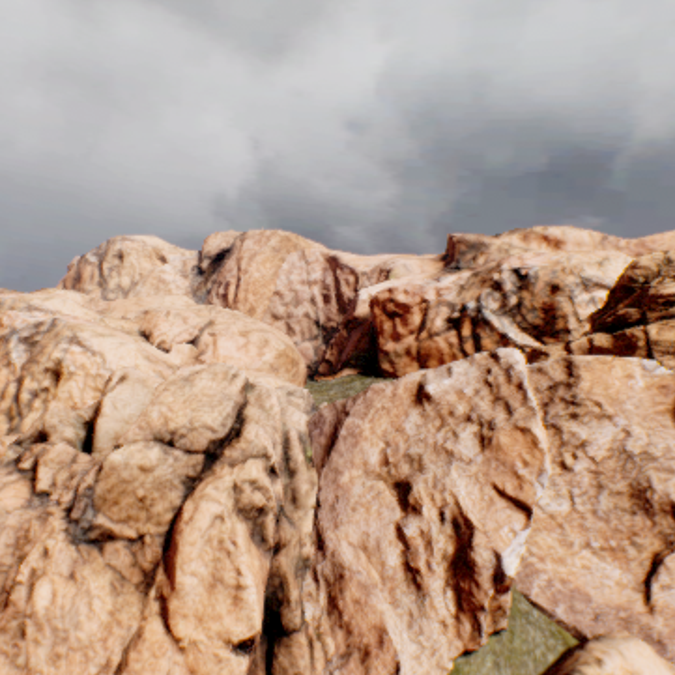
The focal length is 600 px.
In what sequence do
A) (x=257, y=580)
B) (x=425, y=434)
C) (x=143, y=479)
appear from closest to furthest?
(x=257, y=580), (x=143, y=479), (x=425, y=434)

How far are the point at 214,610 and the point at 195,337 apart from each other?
65828 mm

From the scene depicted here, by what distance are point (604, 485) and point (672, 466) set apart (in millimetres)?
1396

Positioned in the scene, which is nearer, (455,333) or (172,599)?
(172,599)

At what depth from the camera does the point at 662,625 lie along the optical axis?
12227mm

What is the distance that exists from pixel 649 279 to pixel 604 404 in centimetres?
549

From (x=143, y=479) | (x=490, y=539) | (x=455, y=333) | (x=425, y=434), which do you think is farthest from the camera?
(x=455, y=333)

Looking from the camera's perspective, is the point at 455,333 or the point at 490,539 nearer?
the point at 490,539

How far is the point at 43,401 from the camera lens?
54806mm

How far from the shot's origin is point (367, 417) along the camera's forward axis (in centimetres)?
1491

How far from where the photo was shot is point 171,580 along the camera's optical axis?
38.9 ft

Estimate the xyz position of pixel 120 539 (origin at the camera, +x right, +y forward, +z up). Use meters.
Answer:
(-4.93, 13.25, -4.56)

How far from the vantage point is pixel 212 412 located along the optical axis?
1357 centimetres

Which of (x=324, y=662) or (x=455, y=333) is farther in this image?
(x=455, y=333)

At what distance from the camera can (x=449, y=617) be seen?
12315 mm

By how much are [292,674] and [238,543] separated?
2.92 metres

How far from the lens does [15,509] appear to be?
530 inches

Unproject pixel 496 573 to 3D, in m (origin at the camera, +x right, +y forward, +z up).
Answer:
(2.95, 11.97, -4.48)

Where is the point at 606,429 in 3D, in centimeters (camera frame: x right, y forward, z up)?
(629, 1504, -216)

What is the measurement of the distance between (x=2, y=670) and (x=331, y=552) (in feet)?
23.1

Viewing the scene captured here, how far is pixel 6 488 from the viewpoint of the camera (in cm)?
1400

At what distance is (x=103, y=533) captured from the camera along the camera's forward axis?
523 inches

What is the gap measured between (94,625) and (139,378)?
23.9 ft
